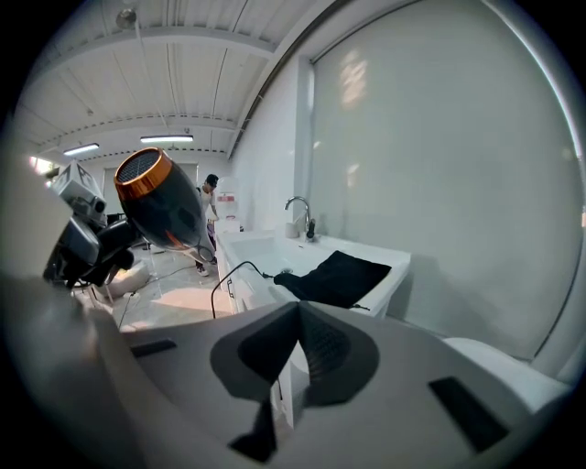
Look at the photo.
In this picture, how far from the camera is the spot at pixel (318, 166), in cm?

I'd say 96.9 centimeters.

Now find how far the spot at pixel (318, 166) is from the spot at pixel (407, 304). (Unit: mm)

It comes to 1026 millimeters.

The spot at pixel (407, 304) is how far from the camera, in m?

I'd estimate 0.511 meters.

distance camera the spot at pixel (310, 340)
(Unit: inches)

3.3 inches or so.

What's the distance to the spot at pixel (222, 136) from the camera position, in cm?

305.5 centimeters from the camera.

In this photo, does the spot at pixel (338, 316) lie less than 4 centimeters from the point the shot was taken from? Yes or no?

No

